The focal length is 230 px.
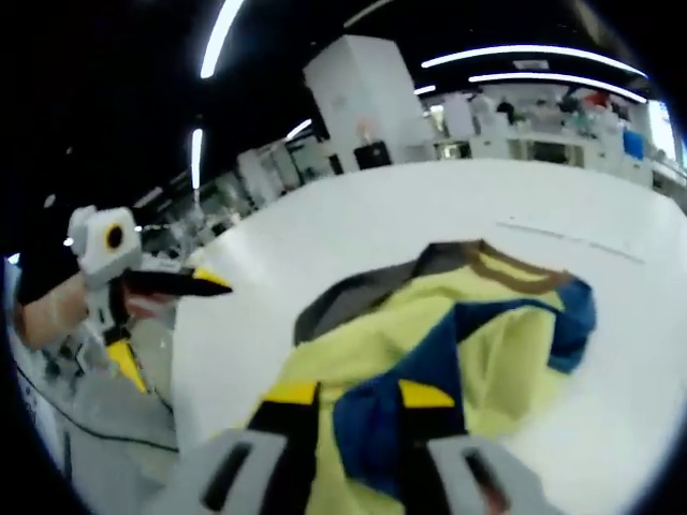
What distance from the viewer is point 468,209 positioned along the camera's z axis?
0.396 m

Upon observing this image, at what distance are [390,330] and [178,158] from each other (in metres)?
5.411

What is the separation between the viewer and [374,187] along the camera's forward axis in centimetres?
79.8

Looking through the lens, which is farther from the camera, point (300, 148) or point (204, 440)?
point (300, 148)

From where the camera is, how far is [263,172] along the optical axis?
16.802 ft

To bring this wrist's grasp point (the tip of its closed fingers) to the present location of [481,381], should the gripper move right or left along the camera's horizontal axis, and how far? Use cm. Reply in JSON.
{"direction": "right", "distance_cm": 6.6}

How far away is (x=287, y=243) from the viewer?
59.3 cm

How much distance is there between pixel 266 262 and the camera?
0.528 metres

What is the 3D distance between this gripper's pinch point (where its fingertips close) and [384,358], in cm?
4.2

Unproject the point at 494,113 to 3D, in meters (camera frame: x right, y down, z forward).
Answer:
(1.319, -1.543, 1.364)

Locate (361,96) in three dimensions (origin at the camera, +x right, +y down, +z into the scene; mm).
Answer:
(91, -2117, 1985)

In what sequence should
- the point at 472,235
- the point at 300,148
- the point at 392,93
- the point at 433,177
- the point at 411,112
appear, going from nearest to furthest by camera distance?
the point at 472,235 → the point at 433,177 → the point at 392,93 → the point at 411,112 → the point at 300,148

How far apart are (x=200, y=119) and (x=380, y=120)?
332.8 cm

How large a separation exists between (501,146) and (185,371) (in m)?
2.416

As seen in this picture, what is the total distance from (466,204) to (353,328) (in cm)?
38.9

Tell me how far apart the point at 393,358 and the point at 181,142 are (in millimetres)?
5038

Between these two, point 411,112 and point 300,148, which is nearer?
point 411,112

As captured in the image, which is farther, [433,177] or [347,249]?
[433,177]

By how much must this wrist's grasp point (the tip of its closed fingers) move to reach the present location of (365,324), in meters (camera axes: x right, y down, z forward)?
(-0.001, -0.016, 0.059)

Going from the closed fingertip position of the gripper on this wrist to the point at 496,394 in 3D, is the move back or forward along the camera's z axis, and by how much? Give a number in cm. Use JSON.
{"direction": "back", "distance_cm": 2.5}

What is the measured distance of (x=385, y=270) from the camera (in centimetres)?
30.3

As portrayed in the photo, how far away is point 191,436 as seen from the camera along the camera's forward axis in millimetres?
170

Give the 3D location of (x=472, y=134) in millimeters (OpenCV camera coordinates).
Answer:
(1156, -1387, 1625)

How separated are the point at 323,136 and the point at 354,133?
0.595m

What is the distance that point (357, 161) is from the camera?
7.942 feet

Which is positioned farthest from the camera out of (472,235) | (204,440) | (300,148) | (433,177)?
(300,148)

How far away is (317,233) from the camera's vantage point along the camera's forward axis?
1.864 ft
